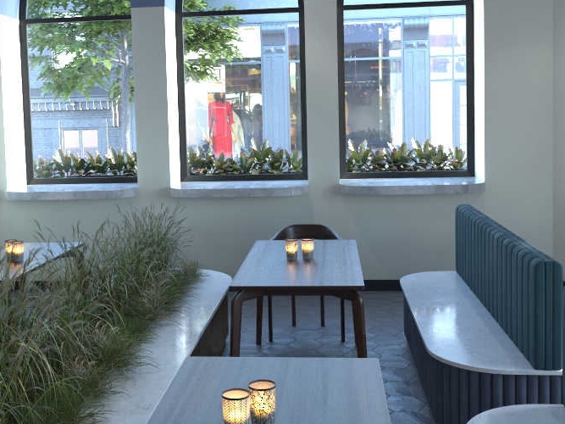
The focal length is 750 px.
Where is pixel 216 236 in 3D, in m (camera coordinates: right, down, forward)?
(-0.62, 0.23, 7.09)

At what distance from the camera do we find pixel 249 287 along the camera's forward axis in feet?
12.9

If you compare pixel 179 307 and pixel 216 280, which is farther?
pixel 216 280

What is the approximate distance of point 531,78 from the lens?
6.73 m

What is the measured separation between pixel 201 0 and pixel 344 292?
432cm

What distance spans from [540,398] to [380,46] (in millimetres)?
4448

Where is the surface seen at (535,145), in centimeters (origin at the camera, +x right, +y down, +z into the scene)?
(226, -60, 680)

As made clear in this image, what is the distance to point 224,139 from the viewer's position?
7.47 meters

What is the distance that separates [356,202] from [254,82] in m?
1.58

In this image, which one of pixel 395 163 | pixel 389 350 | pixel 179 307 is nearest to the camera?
pixel 179 307

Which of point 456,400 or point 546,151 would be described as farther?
point 546,151

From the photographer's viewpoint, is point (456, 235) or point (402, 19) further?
point (402, 19)

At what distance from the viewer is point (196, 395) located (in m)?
2.40

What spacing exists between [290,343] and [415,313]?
1.27 m

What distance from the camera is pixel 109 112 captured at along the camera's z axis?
7509mm

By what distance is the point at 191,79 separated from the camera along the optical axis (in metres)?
7.41

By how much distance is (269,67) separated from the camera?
7.35 meters

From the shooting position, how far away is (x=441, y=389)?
3779 millimetres

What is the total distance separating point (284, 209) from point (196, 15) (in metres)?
2.12

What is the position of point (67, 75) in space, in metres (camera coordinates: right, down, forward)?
(-2.19, -1.39, 7.49)

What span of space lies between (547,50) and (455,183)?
4.71 ft

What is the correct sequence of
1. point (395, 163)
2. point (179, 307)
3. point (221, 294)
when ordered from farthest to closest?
point (395, 163) > point (221, 294) > point (179, 307)

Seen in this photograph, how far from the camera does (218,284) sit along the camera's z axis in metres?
5.26
